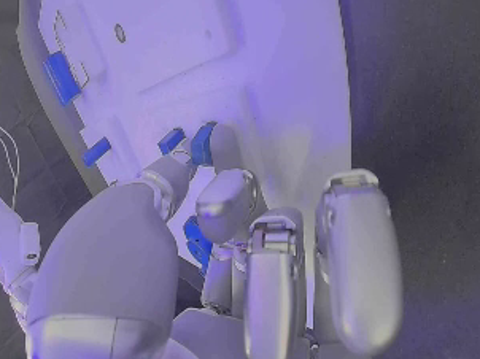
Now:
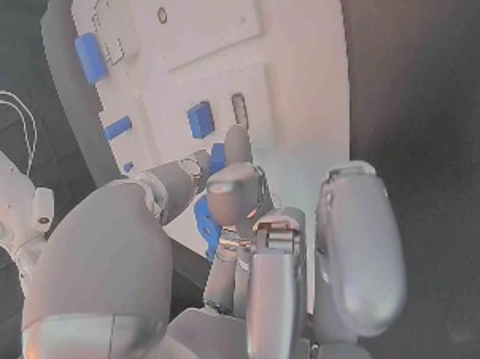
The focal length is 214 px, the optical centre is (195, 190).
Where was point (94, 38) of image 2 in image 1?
[62, 57]
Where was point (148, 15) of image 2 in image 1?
[107, 32]
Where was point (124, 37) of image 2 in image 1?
[88, 58]
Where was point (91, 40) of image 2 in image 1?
[60, 59]
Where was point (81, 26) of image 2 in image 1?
[50, 44]
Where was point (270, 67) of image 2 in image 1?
[249, 89]
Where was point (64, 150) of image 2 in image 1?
[57, 157]
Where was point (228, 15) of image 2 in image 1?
[190, 29]
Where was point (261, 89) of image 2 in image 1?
[239, 118]
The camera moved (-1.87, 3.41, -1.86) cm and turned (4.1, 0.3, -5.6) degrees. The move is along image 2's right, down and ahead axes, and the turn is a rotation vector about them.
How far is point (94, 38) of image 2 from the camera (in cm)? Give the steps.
Match in image 1: (62, 57)
Lens distortion: too large to triangulate
Depth by eye ≈ 26.9 cm
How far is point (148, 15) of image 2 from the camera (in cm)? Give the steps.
Match in image 1: (107, 32)
Lens distortion: too large to triangulate
Depth by eye ≈ 17.9 cm
